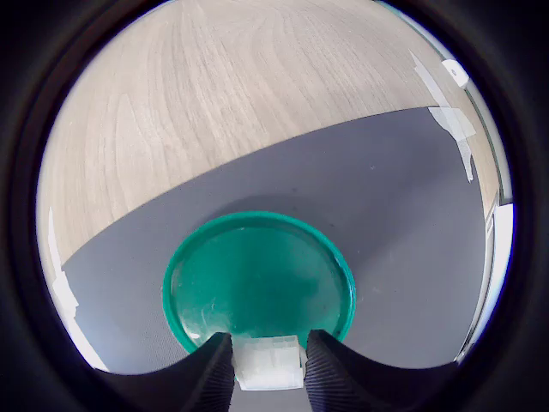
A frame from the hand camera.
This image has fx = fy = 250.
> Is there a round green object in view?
Yes, there is
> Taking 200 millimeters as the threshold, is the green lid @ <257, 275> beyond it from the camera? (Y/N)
N
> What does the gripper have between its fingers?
A small white block
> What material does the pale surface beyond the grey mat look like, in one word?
Wood
